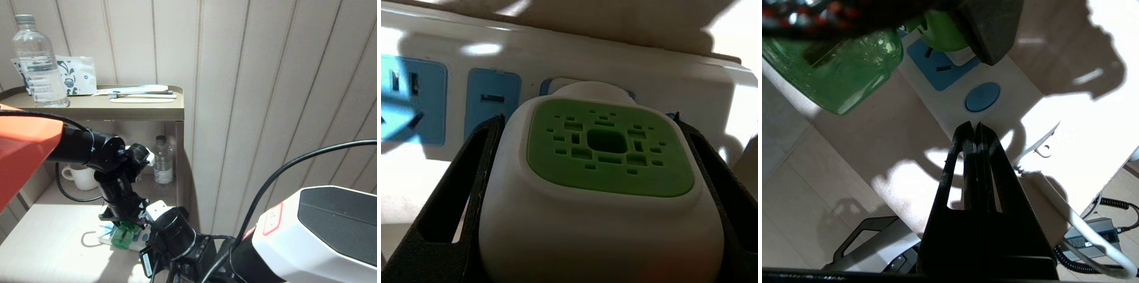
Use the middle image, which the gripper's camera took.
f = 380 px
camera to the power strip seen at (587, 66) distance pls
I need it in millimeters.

136

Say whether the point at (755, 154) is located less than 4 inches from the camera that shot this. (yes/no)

no

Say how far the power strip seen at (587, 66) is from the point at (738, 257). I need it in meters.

0.083

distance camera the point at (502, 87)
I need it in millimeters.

136

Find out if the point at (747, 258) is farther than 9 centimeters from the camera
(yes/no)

no

